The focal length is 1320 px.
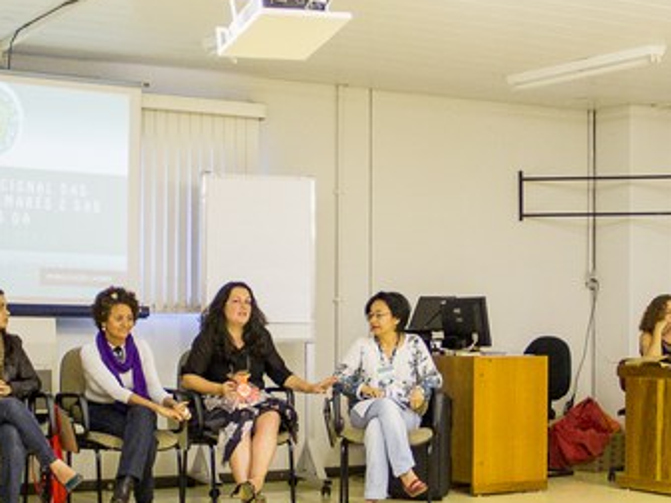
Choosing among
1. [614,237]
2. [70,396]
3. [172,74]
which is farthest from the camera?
[614,237]

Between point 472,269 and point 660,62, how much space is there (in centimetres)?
197

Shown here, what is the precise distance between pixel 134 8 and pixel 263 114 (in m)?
1.72

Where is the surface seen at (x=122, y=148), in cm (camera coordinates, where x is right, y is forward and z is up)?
(-124, 763, 60)

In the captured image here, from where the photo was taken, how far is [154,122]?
7912 millimetres

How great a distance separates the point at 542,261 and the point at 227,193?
2772mm

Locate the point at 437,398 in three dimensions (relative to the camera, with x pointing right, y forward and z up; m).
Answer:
(0.55, 7.18, -0.80)

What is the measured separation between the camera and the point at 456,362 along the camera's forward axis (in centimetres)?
779

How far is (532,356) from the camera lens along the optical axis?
7.85 metres

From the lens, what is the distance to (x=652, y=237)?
380 inches

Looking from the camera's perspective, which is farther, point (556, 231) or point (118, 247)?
point (556, 231)

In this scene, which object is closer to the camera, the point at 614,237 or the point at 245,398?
the point at 245,398

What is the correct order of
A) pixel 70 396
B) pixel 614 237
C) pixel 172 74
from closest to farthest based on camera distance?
pixel 70 396 < pixel 172 74 < pixel 614 237

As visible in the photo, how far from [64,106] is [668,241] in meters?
4.60

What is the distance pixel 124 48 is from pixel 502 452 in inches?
127

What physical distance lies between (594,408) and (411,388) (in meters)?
2.24

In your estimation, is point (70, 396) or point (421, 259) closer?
point (70, 396)

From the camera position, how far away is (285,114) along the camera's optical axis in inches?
335

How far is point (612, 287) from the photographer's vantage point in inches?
378

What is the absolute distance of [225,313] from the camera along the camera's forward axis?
7.04 m

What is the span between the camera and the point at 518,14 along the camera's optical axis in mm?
6804

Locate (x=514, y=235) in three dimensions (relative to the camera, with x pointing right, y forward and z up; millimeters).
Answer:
(1265, 9418, 108)

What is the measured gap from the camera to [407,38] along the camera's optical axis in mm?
7331
